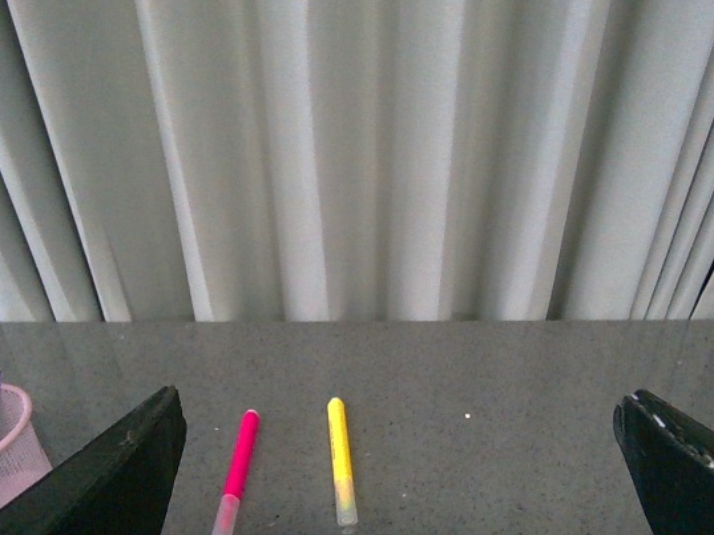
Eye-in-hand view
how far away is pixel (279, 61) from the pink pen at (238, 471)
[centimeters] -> approx. 38.6 centimetres
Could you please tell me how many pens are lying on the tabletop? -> Two pens.
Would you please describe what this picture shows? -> The picture shows a robot gripper's view of a dark tabletop with a few brightly coloured items on it, in front of a pale curtain.
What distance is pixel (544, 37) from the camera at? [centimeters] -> approx. 51.9 centimetres
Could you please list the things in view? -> A pink pen, a yellow pen, part of a pink mesh cup, a dark tabletop, a pale curtain and two black gripper fingers are in view.
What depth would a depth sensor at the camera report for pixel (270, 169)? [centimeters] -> approx. 60.9 centimetres
